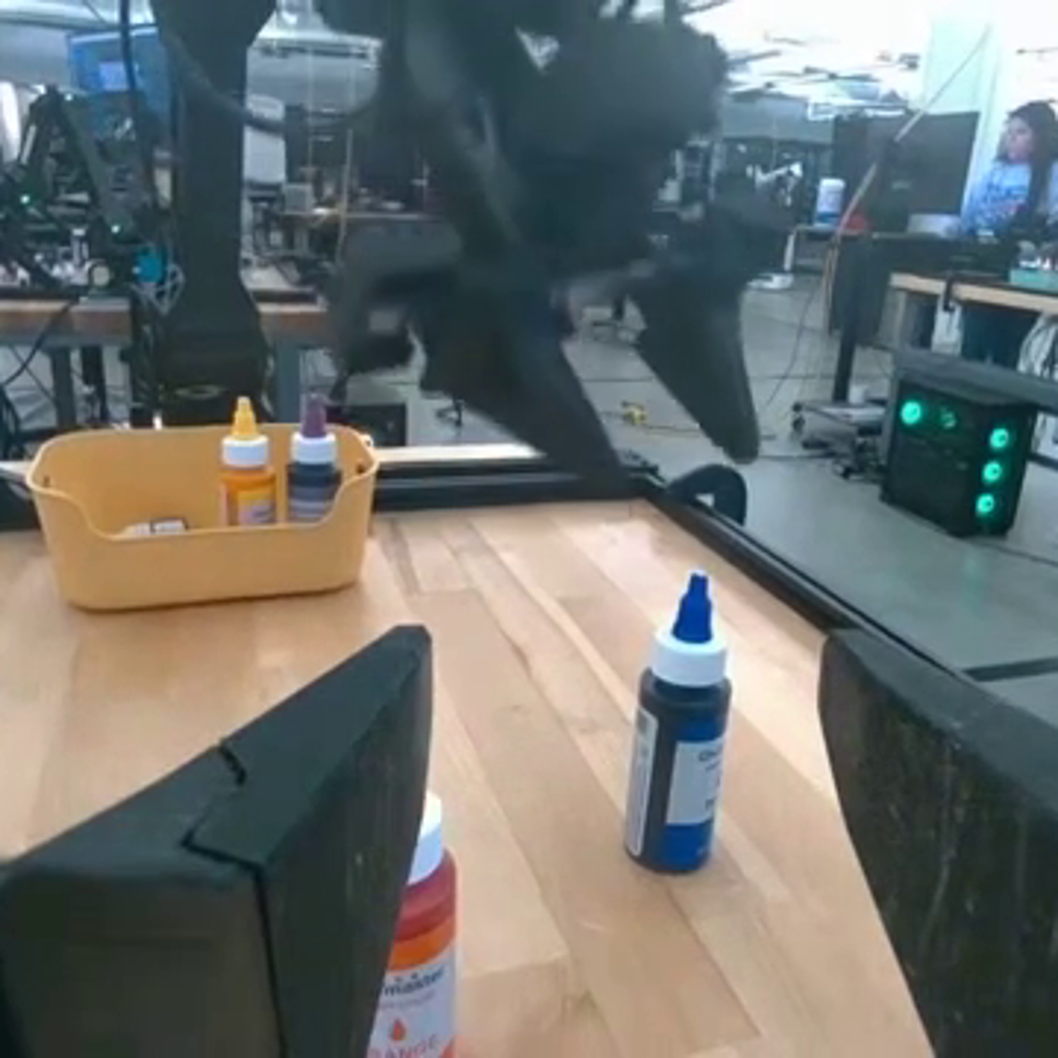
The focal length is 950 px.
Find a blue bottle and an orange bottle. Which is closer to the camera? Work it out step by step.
Blue bottle: at (683, 718), depth ≈ 35.5 cm
Orange bottle: at (251, 504), depth ≈ 58.6 cm
Compare the depths: 35.5 < 58.6
Closer to the camera: blue bottle
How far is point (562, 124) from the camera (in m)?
0.326
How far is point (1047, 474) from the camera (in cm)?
404.1
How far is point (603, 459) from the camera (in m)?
0.312
